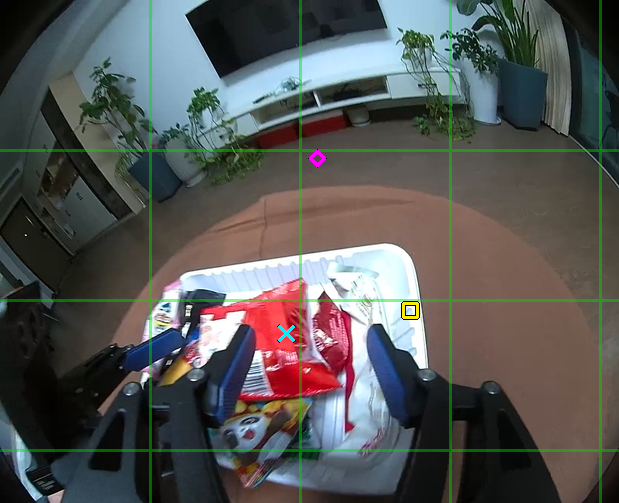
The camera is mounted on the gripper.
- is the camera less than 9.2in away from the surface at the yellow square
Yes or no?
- yes
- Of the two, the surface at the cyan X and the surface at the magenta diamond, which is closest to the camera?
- the surface at the cyan X
